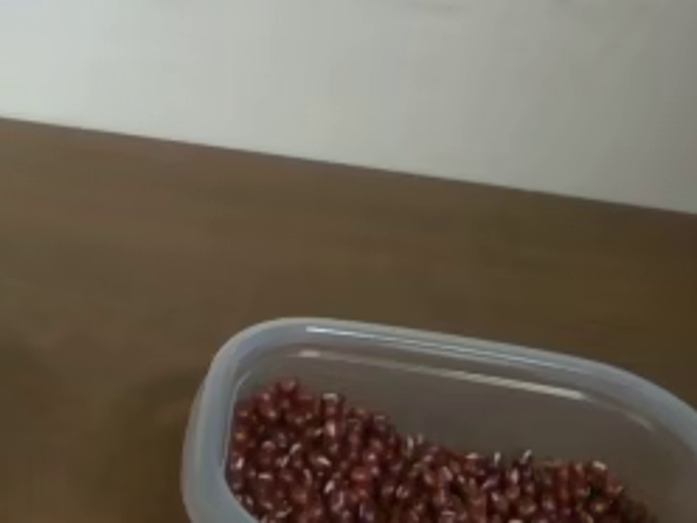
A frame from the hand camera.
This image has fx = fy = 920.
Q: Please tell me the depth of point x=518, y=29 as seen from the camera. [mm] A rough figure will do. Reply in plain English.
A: Depth: 595 mm.
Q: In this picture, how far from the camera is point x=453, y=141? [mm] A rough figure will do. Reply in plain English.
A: Roughly 629 mm from the viewpoint.
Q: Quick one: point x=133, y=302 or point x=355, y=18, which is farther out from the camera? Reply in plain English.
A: Farther: point x=355, y=18
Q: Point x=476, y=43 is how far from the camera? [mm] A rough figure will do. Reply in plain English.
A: It's roughly 598 mm from the lens.
